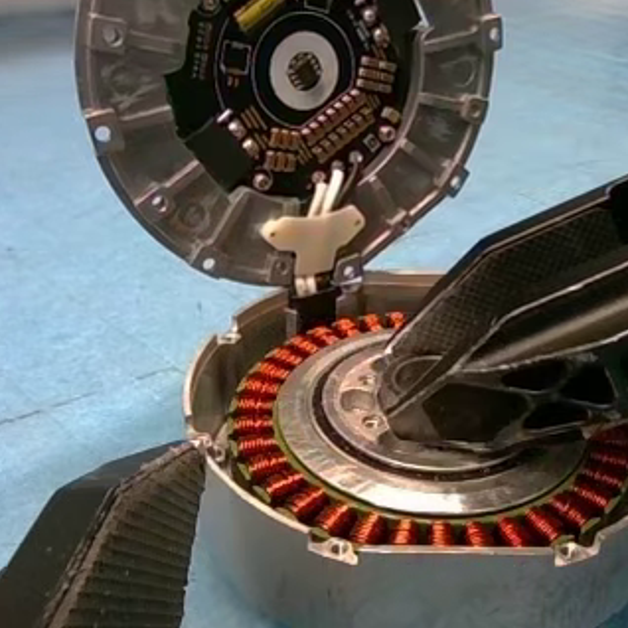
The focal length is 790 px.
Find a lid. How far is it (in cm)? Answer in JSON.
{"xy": [289, 30], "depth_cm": 14.7}
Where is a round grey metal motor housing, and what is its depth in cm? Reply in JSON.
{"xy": [441, 603], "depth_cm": 11.6}
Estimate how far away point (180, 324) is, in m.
0.217
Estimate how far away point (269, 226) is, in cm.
16.0
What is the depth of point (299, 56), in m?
0.150
